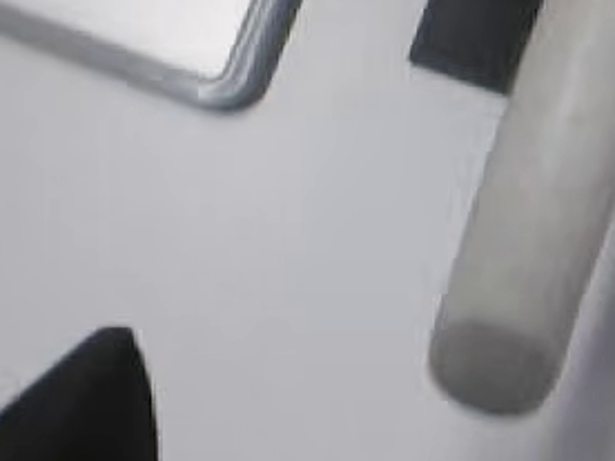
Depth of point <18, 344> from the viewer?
Approximately 31.7 cm.

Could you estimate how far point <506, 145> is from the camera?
Estimated at 14.9 cm.

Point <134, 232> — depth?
Roughly 31.1 cm from the viewpoint.

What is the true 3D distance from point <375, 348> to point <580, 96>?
Close to 16.4 cm.

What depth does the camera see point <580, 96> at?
14.7 cm from the camera.

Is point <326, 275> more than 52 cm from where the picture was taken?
no

